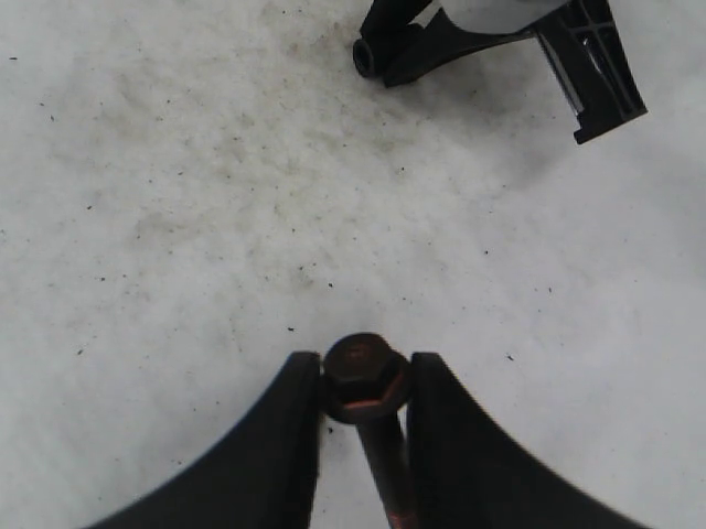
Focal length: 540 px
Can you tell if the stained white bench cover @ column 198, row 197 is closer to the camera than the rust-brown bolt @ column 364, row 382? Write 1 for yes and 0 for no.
0
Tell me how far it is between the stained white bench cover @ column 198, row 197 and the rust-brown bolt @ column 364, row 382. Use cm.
13.6 cm
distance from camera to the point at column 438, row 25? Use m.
0.218 m
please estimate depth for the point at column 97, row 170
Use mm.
213 mm
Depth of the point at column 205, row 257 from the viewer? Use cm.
20.8 cm
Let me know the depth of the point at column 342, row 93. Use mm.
256 mm
